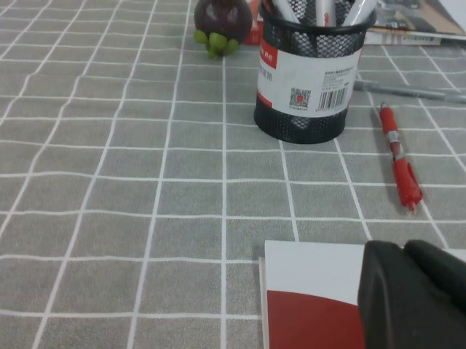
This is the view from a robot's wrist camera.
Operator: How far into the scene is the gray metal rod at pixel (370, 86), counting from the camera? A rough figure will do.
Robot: 447 mm
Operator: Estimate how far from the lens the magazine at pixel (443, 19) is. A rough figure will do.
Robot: 551 mm
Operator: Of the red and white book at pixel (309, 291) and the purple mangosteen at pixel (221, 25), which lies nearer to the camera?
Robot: The red and white book
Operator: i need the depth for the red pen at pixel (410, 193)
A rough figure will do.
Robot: 317 mm
